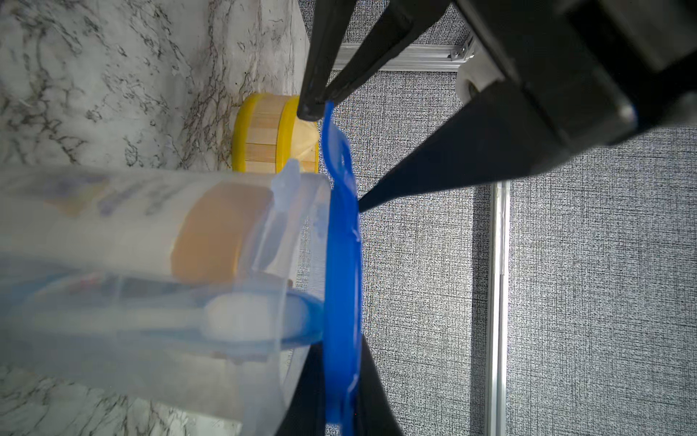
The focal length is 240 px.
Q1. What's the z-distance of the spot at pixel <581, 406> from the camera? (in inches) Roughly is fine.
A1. 21 in.

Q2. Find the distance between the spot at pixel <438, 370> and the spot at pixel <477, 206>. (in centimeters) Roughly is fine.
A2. 39 cm.

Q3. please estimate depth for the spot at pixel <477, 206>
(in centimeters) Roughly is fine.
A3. 62 cm.

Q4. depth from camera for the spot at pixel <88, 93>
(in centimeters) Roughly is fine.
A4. 13 cm.

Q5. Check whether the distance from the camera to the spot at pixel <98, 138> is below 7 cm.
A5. No.

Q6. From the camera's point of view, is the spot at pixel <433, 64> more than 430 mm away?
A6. Yes.

